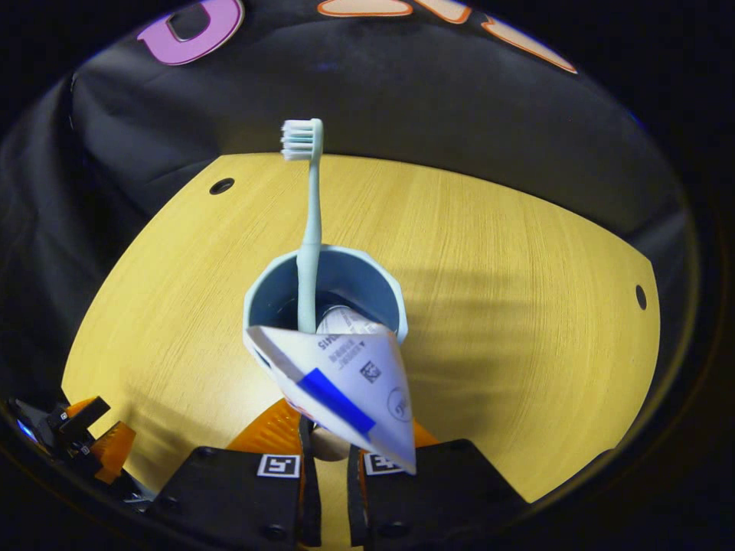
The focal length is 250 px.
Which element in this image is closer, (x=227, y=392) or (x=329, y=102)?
(x=227, y=392)

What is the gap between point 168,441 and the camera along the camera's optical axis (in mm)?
143

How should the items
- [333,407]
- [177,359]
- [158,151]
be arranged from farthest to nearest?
1. [158,151]
2. [177,359]
3. [333,407]

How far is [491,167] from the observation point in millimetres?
347

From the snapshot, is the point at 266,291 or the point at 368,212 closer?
the point at 266,291

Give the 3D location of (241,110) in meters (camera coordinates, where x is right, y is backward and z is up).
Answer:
(-0.208, -0.307, 0.348)

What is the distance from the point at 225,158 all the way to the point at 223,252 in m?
0.37

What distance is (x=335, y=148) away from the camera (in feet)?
1.30

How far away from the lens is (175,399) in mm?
177

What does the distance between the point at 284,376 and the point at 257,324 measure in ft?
0.15

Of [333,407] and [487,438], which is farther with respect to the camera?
[487,438]

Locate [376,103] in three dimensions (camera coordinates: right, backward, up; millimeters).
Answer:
(28, -291, 298)

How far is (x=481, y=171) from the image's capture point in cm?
36.3

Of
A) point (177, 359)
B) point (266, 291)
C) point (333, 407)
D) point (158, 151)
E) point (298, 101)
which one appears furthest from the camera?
point (158, 151)

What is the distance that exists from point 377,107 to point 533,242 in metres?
0.32

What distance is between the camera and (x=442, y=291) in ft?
0.83

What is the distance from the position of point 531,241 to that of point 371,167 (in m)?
0.29

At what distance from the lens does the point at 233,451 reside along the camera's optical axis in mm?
54

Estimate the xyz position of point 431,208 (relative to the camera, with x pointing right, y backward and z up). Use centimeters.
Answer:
(9.1, -32.4, 10.4)

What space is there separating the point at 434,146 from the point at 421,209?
14.8 centimetres

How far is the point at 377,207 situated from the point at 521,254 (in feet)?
0.69

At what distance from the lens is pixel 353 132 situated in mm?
355

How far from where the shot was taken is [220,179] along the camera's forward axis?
0.41 meters
